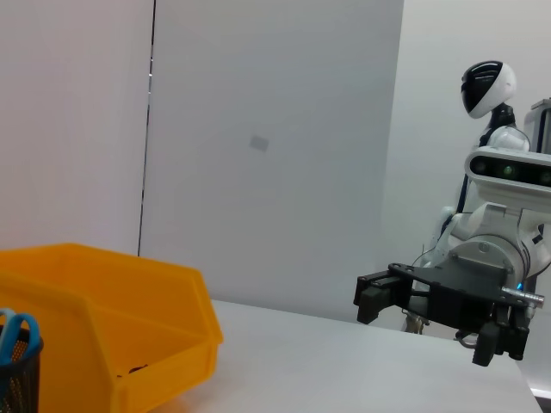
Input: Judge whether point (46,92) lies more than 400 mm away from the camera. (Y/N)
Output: Y.
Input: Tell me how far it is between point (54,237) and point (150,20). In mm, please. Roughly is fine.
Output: 402 mm.
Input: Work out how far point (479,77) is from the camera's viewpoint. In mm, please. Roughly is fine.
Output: 1920 mm.
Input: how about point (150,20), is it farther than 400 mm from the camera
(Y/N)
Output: Y.
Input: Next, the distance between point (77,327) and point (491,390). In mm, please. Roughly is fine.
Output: 446 mm.
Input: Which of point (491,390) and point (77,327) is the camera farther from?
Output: Point (491,390).
